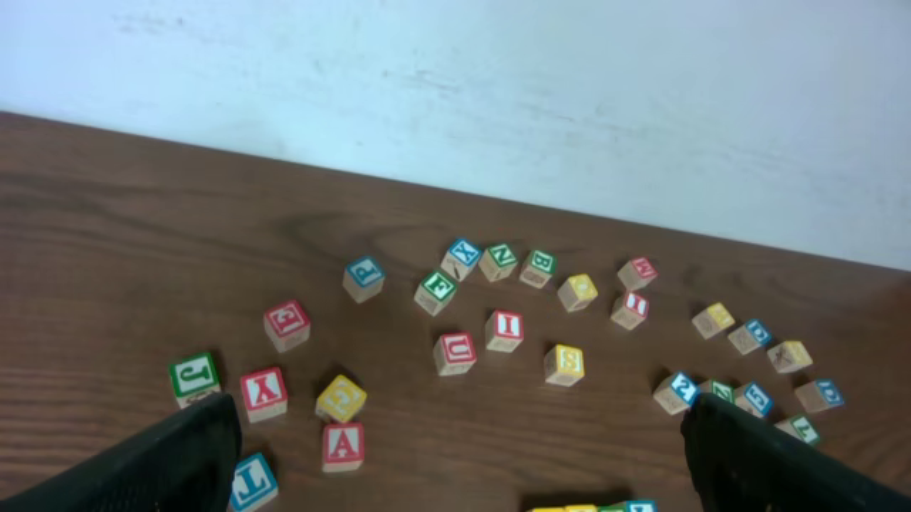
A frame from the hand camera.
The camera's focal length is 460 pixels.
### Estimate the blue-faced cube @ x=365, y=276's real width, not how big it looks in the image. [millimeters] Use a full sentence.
The blue-faced cube @ x=365, y=276 is approximately 42 millimeters in width.

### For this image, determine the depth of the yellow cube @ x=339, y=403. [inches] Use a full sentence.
The yellow cube @ x=339, y=403 sits 15 inches from the camera.

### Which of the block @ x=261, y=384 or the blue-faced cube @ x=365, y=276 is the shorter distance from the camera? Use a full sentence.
Of the blue-faced cube @ x=365, y=276 and the block @ x=261, y=384, the one nearer the lens is the block.

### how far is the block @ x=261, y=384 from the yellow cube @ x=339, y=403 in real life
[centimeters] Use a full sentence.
A straight line from the yellow cube @ x=339, y=403 to the block @ x=261, y=384 would be 6 centimeters long.

